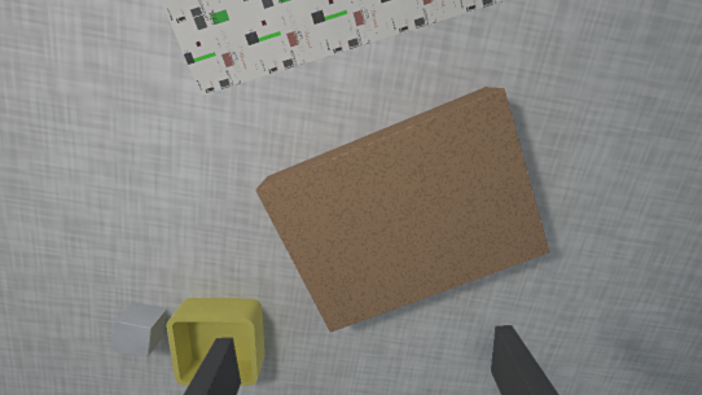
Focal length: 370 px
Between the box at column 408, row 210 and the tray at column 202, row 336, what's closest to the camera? box
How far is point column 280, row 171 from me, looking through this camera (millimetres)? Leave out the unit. 374
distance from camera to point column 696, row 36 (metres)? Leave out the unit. 0.333
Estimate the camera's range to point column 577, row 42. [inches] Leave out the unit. 13.2
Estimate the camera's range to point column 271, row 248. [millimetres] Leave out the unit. 408
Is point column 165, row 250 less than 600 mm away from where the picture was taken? Yep.
